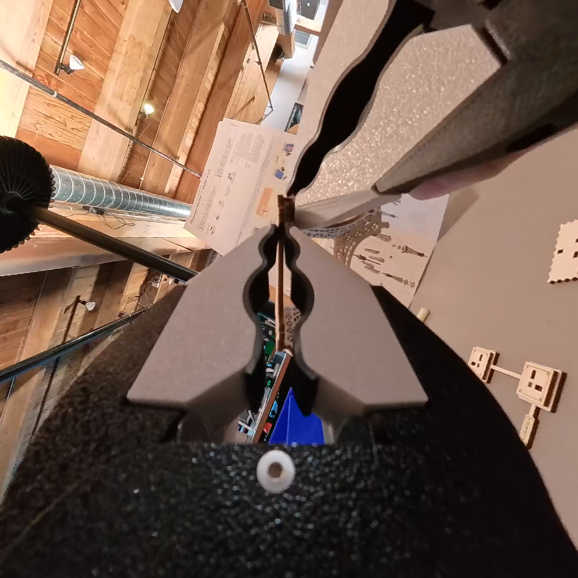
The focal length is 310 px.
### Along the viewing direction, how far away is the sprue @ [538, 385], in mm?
roughly 208 mm

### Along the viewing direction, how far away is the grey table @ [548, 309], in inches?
roughly 8.8 in

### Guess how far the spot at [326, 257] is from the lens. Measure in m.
roughly 0.110 m

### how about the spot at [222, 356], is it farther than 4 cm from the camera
yep

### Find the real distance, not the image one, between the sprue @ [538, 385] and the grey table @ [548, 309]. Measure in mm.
roughly 54 mm

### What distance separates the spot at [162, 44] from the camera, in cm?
roughly 352.7 cm

